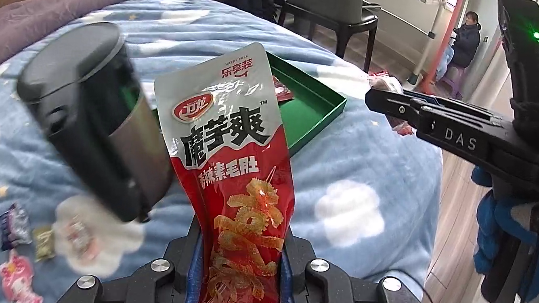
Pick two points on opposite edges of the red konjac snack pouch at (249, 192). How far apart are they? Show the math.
True size: about 4.5 cm
Edges: (189, 199), (293, 188)
Size in pixels = sqrt((293 - 189)^2 + (199 - 188)^2) = 105 px
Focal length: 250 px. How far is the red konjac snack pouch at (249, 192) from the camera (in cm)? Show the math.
Depth = focal length * true size / size in pixels = 250 * 4.5 / 105 = 10.7 cm
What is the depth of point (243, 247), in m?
0.09
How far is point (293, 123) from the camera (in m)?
0.43
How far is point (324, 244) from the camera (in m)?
0.30
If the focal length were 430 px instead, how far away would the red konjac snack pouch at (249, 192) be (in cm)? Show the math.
Depth = focal length * true size / size in pixels = 430 * 4.5 / 105 = 18.4 cm
